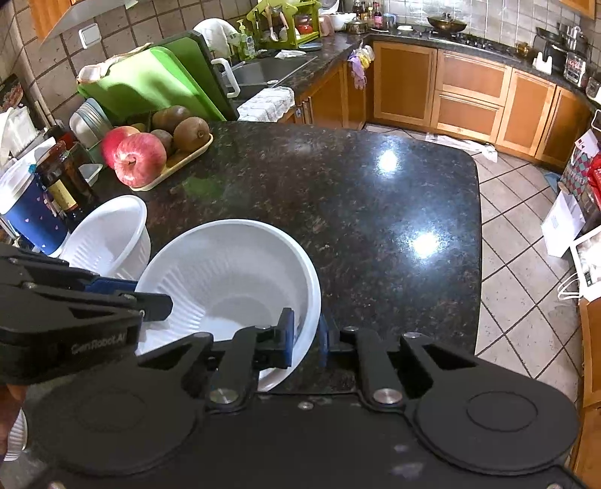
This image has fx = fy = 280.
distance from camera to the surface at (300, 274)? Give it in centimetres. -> The surface at (300, 274) sits about 16.4 cm away.
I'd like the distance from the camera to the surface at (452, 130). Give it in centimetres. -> I'd estimate 200.9 cm.
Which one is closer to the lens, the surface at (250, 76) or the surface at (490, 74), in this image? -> Looks like the surface at (250, 76).
